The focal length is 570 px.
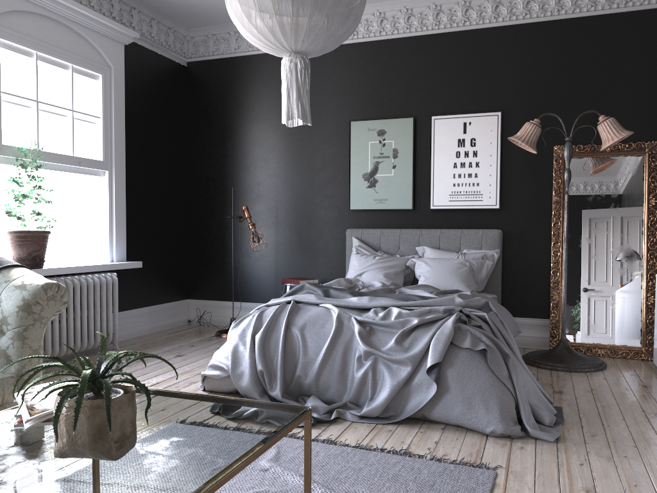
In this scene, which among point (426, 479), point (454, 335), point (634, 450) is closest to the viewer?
point (426, 479)

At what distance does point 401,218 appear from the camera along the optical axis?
22.0ft

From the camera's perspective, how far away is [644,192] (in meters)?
5.74

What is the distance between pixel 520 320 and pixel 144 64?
530 centimetres

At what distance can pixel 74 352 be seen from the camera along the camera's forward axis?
172 centimetres

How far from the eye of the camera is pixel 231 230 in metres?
7.50

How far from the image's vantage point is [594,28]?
19.4ft

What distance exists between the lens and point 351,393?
3.92 m

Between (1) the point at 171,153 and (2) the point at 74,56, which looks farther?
(1) the point at 171,153

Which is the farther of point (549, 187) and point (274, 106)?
point (274, 106)

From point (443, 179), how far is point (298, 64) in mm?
3684

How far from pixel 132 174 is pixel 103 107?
0.88 m

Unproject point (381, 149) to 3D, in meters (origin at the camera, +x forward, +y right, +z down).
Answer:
(6.70, 0.62, -1.27)

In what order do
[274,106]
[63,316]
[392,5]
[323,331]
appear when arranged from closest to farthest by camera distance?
1. [323,331]
2. [63,316]
3. [392,5]
4. [274,106]

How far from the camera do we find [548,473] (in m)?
2.99

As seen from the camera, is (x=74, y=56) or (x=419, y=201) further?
(x=419, y=201)

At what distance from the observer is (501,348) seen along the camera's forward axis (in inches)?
152

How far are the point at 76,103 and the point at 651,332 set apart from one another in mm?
6205

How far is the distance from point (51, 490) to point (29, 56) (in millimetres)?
4869

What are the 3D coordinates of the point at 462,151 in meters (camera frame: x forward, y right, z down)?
(6.38, 1.51, -1.20)

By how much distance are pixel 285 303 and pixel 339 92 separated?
132 inches

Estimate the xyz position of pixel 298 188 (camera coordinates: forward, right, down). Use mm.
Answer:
(7152, -383, -873)

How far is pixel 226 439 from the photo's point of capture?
1895 mm
